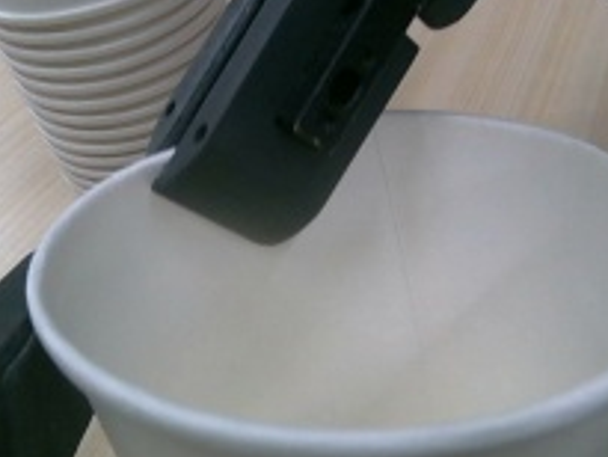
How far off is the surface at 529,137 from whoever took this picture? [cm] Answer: 8.6
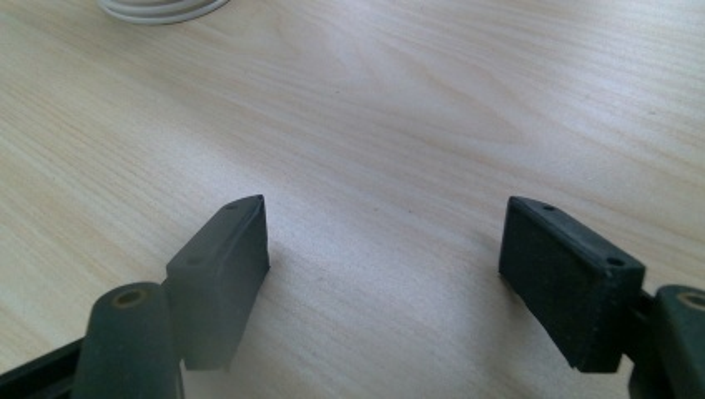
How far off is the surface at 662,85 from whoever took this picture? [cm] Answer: 14.3
